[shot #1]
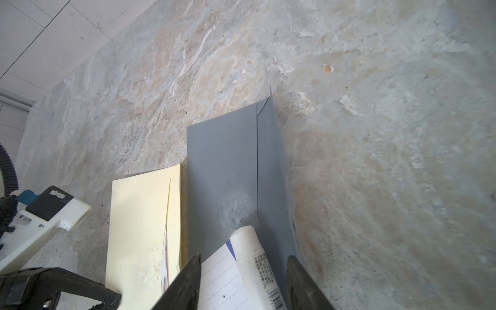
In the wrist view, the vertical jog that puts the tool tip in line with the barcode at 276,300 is 3.8 cm down.
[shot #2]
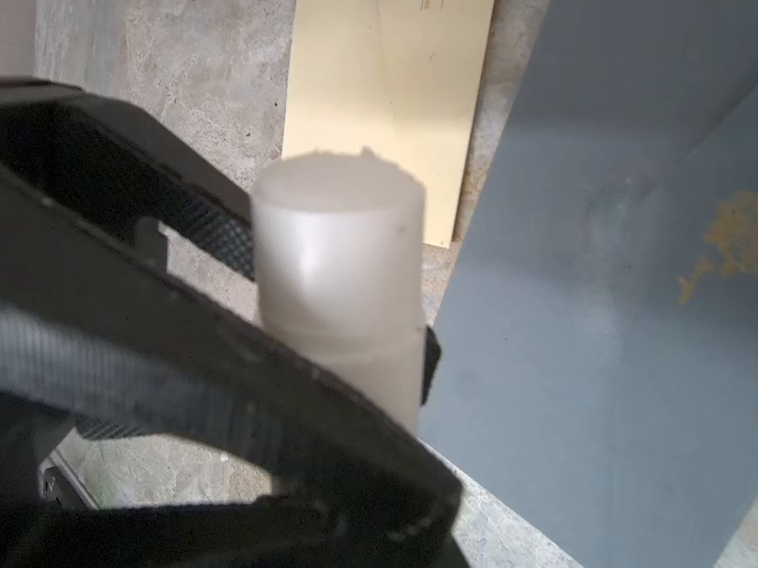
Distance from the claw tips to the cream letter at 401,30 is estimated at 18.8 cm.
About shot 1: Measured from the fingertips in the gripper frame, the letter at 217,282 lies 1.8 cm left, 7.6 cm down and 3.9 cm forward.
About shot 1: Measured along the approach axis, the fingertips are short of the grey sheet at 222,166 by 11.0 cm.
